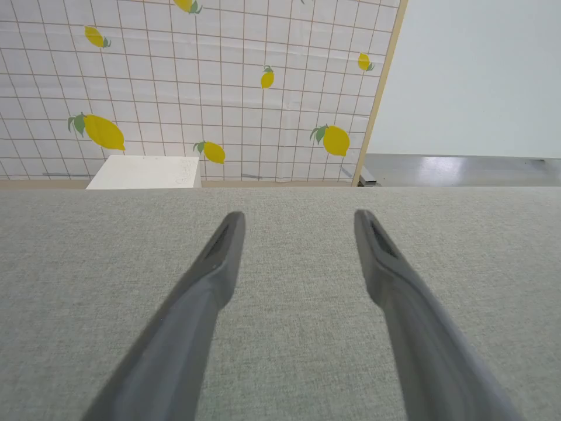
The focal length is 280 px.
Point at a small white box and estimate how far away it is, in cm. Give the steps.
Pixel: (130, 171)
Edge pixels: (97, 172), (199, 172)
Span in the image = 199 - 97 = 102 px
Physical span ~ 23.3 cm
Depth = focal length * physical span / span in the image = 280 * 23.3 / 102 = 64.0 cm
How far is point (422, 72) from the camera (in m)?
0.922
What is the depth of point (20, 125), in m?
0.647
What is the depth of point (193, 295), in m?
0.073
